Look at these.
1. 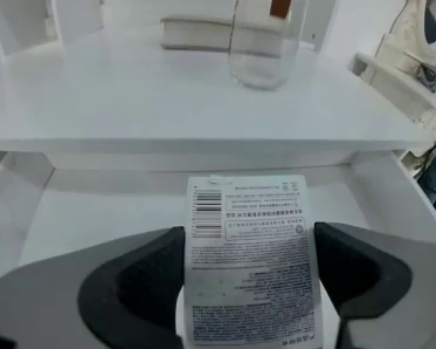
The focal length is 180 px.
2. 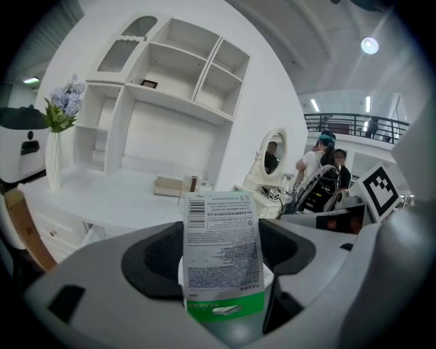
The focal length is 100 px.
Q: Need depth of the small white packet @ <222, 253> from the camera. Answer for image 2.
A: 0.072 m
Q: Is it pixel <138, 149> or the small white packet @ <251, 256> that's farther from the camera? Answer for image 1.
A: pixel <138, 149>
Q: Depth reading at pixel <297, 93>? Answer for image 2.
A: 2.945 m
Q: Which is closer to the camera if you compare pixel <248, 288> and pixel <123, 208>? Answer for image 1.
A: pixel <248, 288>
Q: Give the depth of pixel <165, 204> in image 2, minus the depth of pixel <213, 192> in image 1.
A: 0.292 m
